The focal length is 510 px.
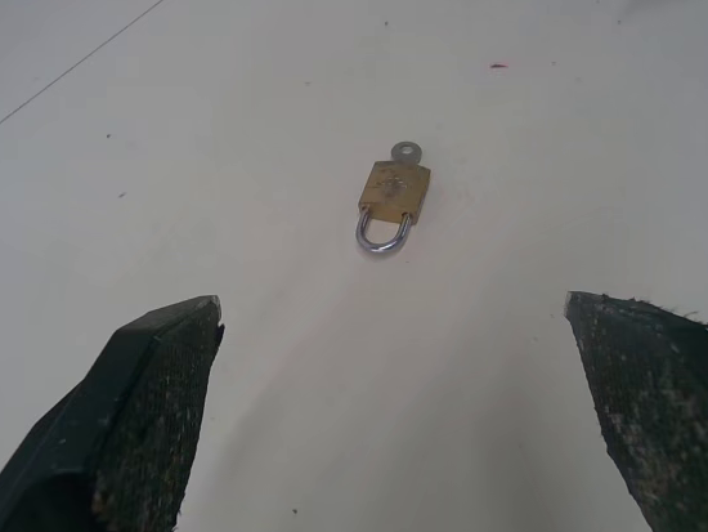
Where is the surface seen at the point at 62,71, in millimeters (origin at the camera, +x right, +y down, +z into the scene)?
(-193, -129, 331)

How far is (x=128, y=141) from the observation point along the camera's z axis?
0.886 feet

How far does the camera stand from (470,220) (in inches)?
7.77

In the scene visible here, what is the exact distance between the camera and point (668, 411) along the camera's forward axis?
71 millimetres

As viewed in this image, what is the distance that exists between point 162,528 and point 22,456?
23 millimetres

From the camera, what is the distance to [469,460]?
0.138m

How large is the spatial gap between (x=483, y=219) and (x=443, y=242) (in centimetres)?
1.8

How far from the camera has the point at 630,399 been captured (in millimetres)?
80

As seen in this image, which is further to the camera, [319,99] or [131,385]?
[319,99]

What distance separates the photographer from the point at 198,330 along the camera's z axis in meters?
0.091

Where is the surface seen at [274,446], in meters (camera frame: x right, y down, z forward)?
(-0.026, 0.058, 0.162)

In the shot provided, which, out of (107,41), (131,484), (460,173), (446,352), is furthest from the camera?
(107,41)

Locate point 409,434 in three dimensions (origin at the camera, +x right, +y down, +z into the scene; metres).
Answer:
(0.017, 0.052, 0.155)

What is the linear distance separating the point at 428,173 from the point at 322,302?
6.6 cm

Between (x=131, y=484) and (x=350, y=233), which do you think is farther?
(x=350, y=233)

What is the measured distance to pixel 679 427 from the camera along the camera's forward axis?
0.069 metres

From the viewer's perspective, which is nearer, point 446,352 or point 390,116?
point 446,352

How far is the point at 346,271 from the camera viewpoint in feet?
0.642

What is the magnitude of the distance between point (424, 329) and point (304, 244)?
2.43 inches

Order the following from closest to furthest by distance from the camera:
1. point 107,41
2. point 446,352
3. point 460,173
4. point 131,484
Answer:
1. point 131,484
2. point 446,352
3. point 460,173
4. point 107,41

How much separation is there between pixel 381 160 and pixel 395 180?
24mm

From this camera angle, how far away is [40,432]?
6.3cm

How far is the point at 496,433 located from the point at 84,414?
109mm
